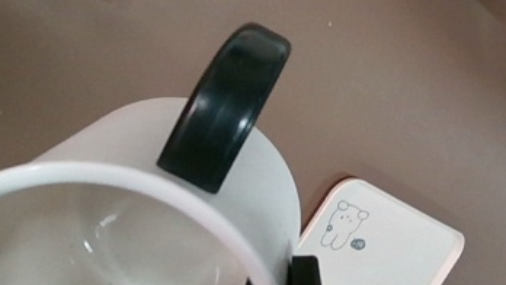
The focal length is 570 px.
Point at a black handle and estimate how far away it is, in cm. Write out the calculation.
Position in the image: (224, 105)
Edge pixels: (195, 87), (255, 120)
Size in the image = sqrt((255 - 195)^2 + (120 - 87)^2) = 68 px
True size: about 1.7 cm
Distance = focal length * true size / size in the image = 570 * 1.7 / 68 = 14.2 cm
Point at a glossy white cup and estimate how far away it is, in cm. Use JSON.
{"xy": [79, 246], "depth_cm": 19.2}
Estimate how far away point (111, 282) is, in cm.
19.9
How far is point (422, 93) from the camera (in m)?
0.720
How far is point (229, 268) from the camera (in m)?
0.209
